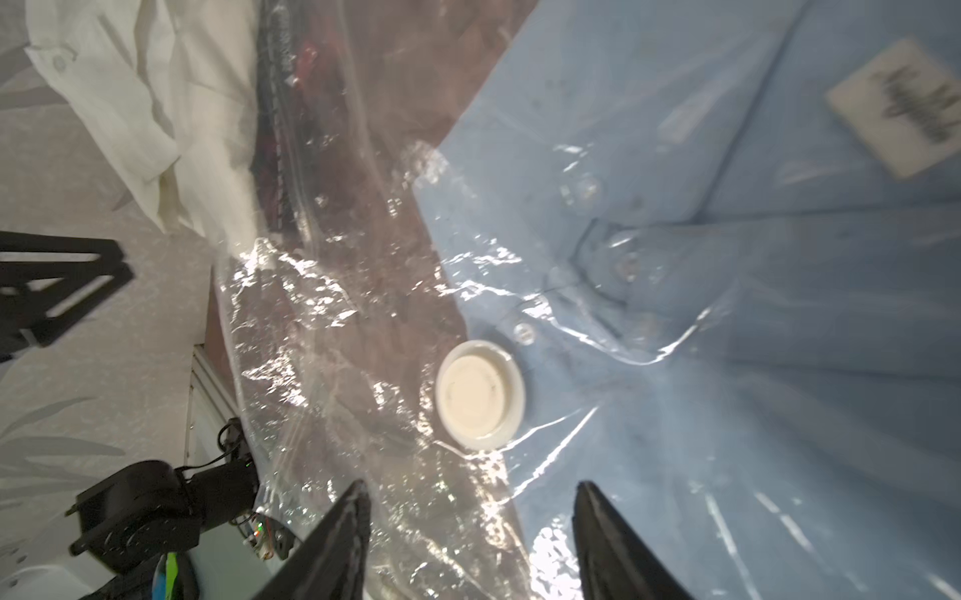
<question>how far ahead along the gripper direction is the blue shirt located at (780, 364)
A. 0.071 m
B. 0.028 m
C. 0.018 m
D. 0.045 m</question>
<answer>D.</answer>
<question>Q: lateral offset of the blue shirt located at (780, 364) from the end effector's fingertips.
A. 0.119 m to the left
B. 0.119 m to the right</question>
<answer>B.</answer>
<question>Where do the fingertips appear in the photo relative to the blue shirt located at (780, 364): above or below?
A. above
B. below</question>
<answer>B.</answer>
